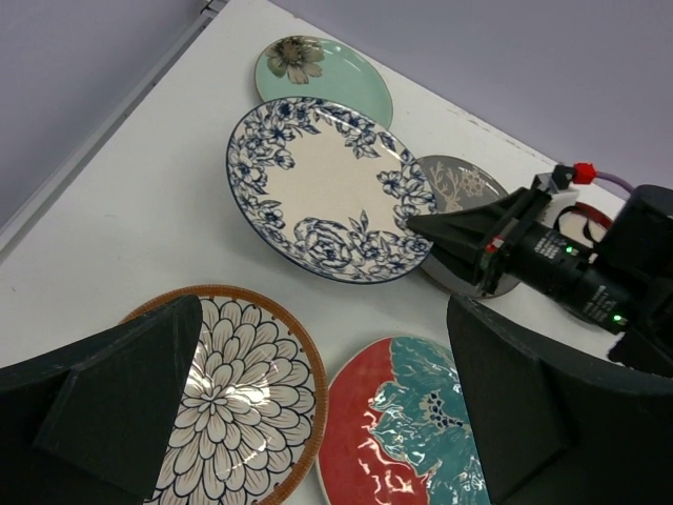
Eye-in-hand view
Compared with the surface at [423, 464], the grey deer plate at [457, 179] is farther from the lens by 185 mm.
The camera sees the mint green plate at [325, 68] at a depth of 586 mm.
In the comparison between the surface at [552, 142] and the surface at [327, 366], the closer to the camera is the surface at [327, 366].
Between the surface at [522, 234] and the surface at [361, 297], the nearer to the camera turns out to be the surface at [522, 234].
The photo places the surface at [364, 137] at a depth of 434 mm.
The depth of the surface at [48, 279] is 363 mm.
